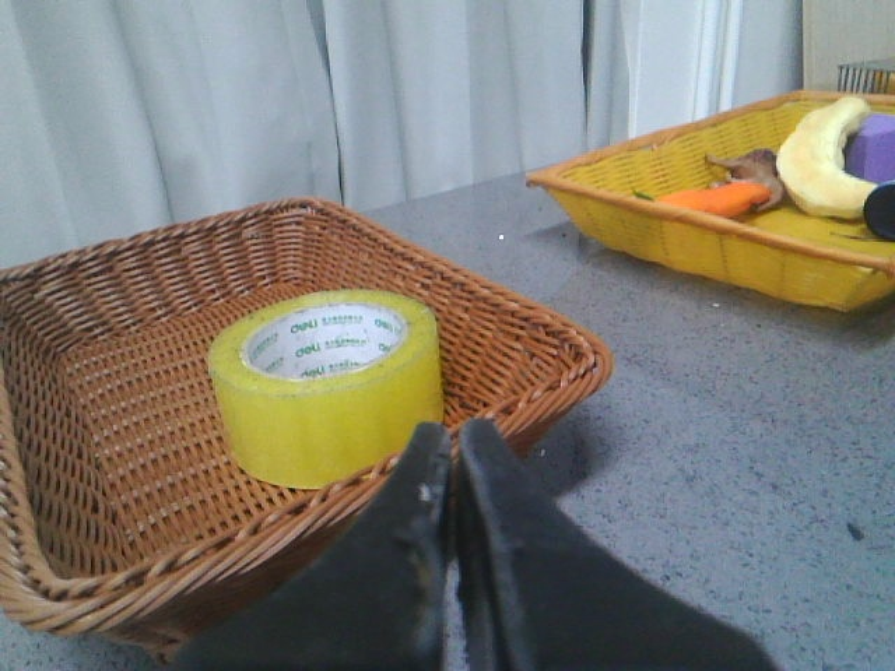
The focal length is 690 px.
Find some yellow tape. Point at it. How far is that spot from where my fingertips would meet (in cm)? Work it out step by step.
Where the fingertips would meet: at (446, 503), depth ~ 11.6 cm
Yellow tape: at (297, 357), depth ~ 36.6 cm
Forward = object depth - fingertip depth = 36.6 - 11.6 = 25.0 cm
Right of the fingertips ~ -8.0 cm
Down from the fingertips ~ -0.7 cm
Straight-line distance = sqrt(forward**2 + right**2 + down**2) = sqrt(25.0**2 + (-8.0)**2 + (-0.7)**2) = 26.3 cm
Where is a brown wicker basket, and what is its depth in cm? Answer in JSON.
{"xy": [137, 537], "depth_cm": 29.9}
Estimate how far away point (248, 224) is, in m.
0.52
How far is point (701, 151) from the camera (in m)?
0.66
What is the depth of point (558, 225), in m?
0.65
